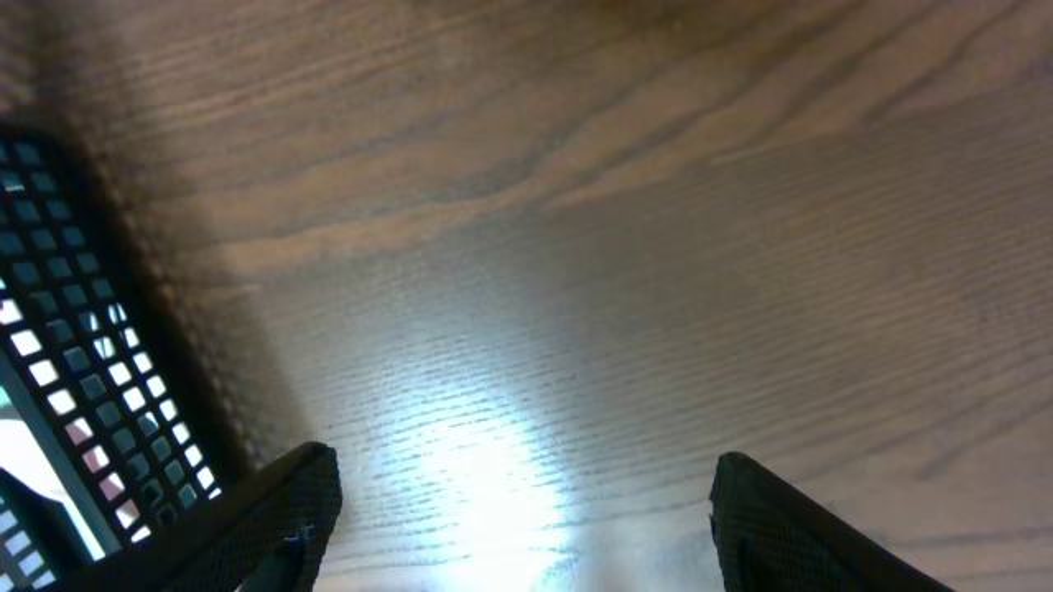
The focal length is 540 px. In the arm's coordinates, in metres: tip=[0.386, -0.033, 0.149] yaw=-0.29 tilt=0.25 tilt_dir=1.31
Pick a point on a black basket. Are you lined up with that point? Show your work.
Black basket: pixel (104, 383)
Going straight down, the gripper lands at: (525, 306)
Error right in the image ~ -0.172 m
Error up in the image ~ -0.025 m
Image right, in the arm's axes = (cos(yaw), sin(yaw)) = (cos(-0.29), sin(-0.29)) = (0.958, -0.286)
Image up, in the arm's axes = (-sin(yaw), cos(yaw)) = (0.286, 0.958)
Move = error right * image right + error up * image up = -0.172 * (0.958, -0.286) + (-0.025) * (0.286, 0.958) = (-0.172, 0.025) m
Target = tip + move = (0.386, -0.033) + (-0.172, 0.025) = (0.214, -0.008) m
Length of the move = sqrt((-0.172)**2 + 0.025**2) = 0.174 m
Lined up (within 0.02 m)? 0.174 >= 0.02, so no
